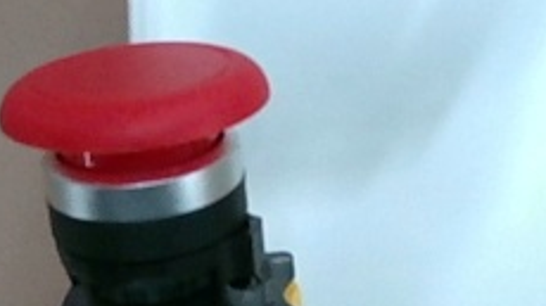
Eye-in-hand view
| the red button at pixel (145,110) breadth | 4 cm |
